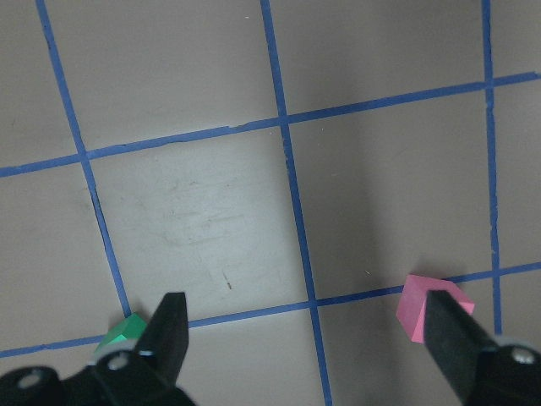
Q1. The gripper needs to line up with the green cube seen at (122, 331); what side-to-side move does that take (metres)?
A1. left 0.204 metres

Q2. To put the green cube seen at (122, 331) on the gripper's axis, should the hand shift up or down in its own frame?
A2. down

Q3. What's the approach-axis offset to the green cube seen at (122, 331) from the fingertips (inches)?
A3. approx. 11.1 inches

